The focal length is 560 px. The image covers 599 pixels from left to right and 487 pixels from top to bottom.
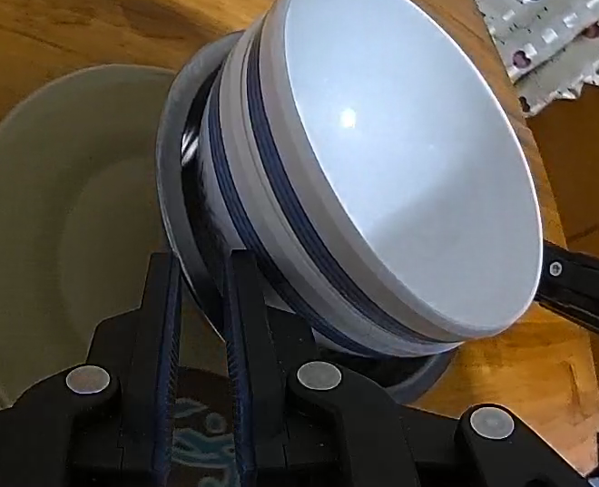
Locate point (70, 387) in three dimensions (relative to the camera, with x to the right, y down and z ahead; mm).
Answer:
(-32, 23, 76)

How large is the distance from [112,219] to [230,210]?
0.203 feet

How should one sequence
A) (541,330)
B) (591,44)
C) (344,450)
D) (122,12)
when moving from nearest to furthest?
1. (344,450)
2. (122,12)
3. (541,330)
4. (591,44)

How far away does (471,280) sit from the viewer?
0.149m

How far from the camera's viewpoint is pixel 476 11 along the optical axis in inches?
25.97

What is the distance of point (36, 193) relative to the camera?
14.6cm

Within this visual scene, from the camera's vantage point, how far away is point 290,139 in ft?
0.365

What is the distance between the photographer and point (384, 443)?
0.240ft

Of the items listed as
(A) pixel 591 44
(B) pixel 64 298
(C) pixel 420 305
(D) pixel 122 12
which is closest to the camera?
(C) pixel 420 305

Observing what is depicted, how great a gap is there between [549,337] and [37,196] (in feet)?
1.418

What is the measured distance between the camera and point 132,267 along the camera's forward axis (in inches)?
6.66

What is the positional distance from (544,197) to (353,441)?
21.63 inches

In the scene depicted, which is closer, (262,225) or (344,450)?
(344,450)

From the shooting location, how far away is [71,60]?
205 mm

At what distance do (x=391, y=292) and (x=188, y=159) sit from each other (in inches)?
2.31

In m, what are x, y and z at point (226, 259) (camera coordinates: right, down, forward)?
(-0.016, 0.004, 0.122)

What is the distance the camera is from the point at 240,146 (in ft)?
0.392

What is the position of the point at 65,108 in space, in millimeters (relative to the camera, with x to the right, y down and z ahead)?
(-72, -41, 158)

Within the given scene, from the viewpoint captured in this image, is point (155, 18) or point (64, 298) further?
point (155, 18)

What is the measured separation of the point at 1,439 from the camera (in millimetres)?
69

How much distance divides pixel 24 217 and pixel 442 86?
0.143 meters

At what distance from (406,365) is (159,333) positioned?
10.7cm

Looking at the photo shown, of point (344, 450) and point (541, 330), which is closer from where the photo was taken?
point (344, 450)
